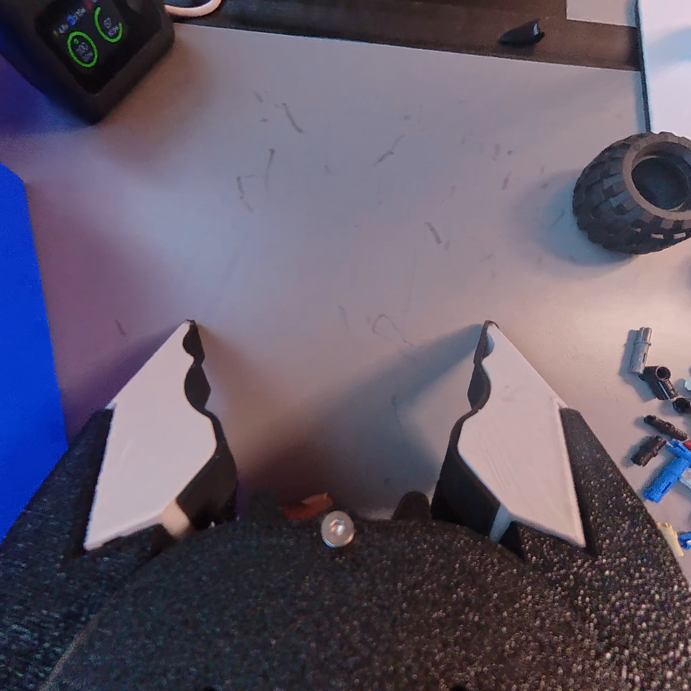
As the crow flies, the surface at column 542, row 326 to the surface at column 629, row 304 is 5 cm.
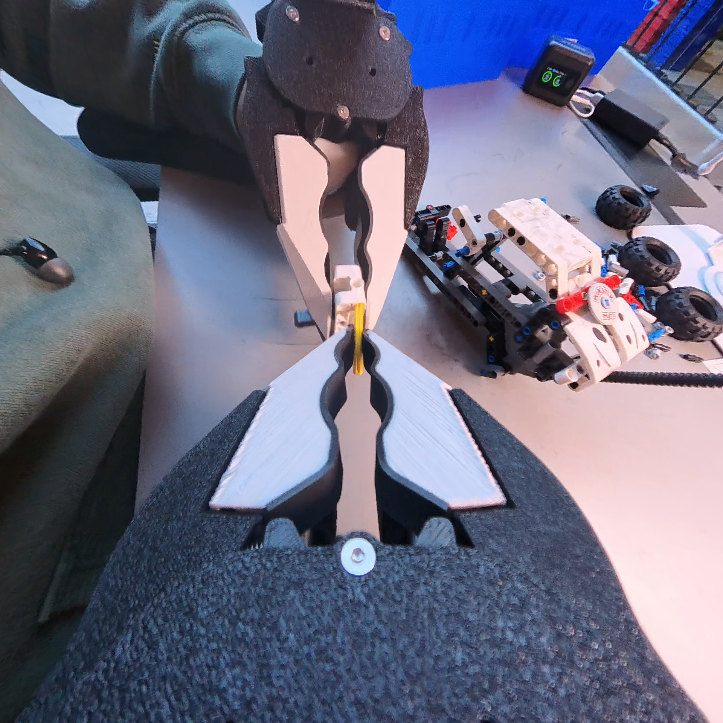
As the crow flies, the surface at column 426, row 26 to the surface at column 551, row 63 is 24 cm.
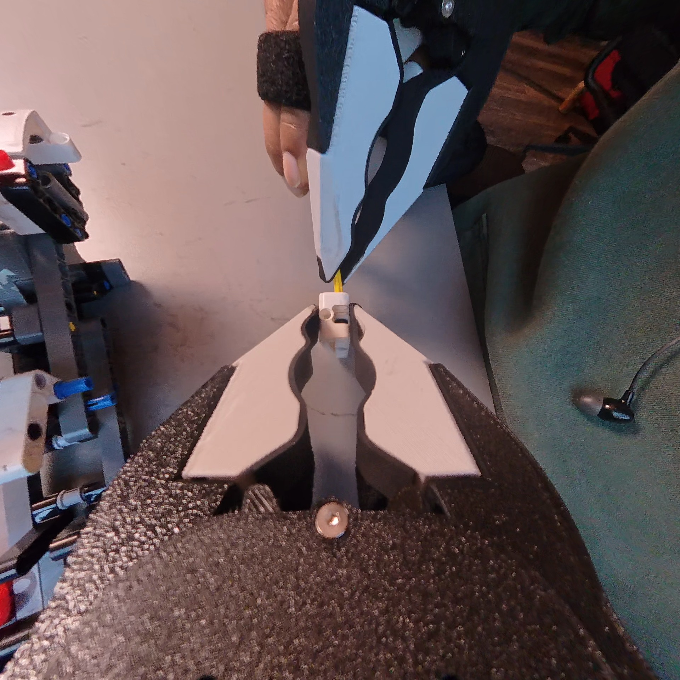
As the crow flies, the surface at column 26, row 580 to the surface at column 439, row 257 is 27 cm.
